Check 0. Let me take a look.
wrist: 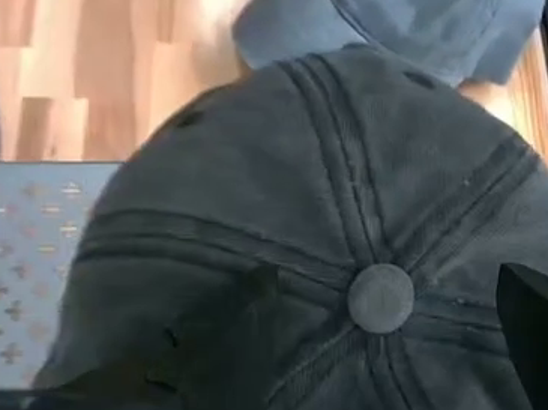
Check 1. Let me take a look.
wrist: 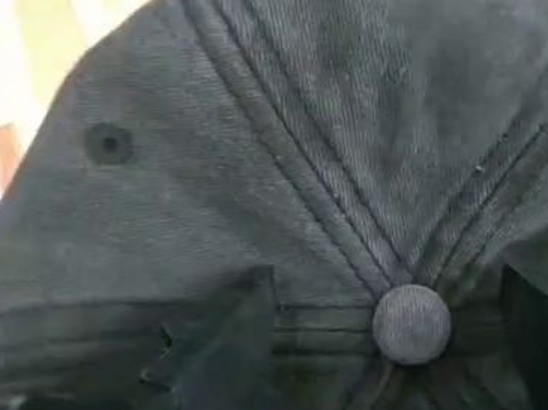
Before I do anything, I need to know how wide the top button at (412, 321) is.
0.017 m
